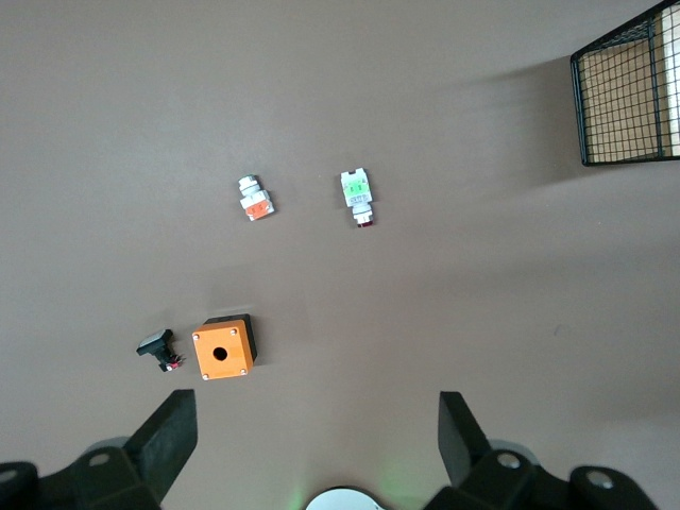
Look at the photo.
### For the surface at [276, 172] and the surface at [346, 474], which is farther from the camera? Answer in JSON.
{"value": "surface at [346, 474]"}

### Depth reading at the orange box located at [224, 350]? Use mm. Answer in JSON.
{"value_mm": 625}

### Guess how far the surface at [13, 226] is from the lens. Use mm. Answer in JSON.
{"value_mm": 650}

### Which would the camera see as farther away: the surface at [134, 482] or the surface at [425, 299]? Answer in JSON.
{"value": "surface at [425, 299]"}

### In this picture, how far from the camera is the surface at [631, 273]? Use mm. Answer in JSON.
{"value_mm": 632}

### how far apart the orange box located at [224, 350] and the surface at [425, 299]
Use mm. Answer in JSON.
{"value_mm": 320}

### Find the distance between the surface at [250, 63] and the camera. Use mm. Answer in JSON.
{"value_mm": 592}

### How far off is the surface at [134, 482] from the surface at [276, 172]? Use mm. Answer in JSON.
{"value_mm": 562}

